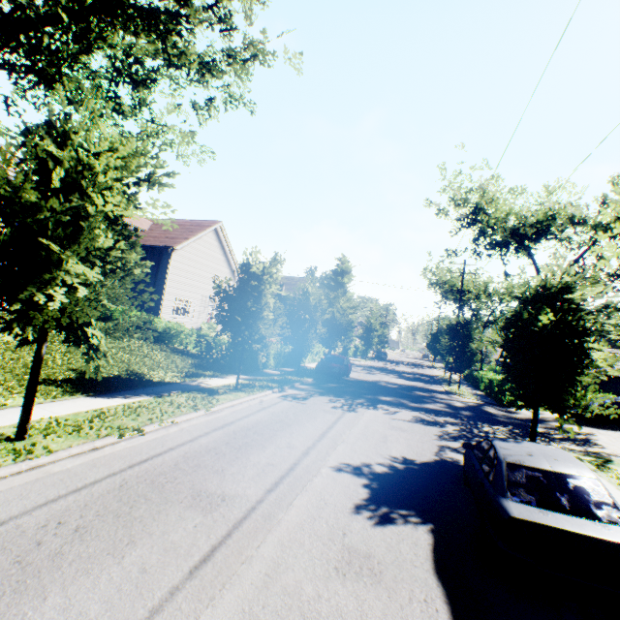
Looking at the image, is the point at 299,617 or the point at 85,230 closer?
the point at 299,617

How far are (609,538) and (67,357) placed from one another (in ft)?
55.5

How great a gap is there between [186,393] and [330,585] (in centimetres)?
913

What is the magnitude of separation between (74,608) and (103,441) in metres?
4.21

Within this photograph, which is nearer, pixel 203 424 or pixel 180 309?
pixel 203 424

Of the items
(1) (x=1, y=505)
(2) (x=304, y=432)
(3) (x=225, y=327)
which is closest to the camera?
(1) (x=1, y=505)

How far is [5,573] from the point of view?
137 inches

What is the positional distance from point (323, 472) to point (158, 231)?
99.4 feet

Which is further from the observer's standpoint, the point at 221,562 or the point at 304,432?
the point at 304,432

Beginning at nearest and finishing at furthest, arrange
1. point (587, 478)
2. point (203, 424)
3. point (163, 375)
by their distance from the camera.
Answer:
point (587, 478), point (203, 424), point (163, 375)

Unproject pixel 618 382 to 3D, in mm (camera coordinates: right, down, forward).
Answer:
(29128, 6813, 29266)

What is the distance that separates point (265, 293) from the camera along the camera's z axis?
43.9ft

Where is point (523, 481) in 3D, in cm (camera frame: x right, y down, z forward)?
(340, 273, 493)

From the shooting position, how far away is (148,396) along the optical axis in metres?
10.7

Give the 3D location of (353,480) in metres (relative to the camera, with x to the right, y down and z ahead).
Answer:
(0.99, 3.89, 7.09)

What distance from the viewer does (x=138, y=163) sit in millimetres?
6496

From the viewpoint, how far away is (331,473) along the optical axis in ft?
23.8

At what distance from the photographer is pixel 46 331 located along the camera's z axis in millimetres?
6461

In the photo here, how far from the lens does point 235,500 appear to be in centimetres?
557

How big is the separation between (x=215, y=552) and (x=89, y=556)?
5.02 feet

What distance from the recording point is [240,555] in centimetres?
429

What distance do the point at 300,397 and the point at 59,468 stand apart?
10062mm

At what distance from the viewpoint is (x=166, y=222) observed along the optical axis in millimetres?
7254
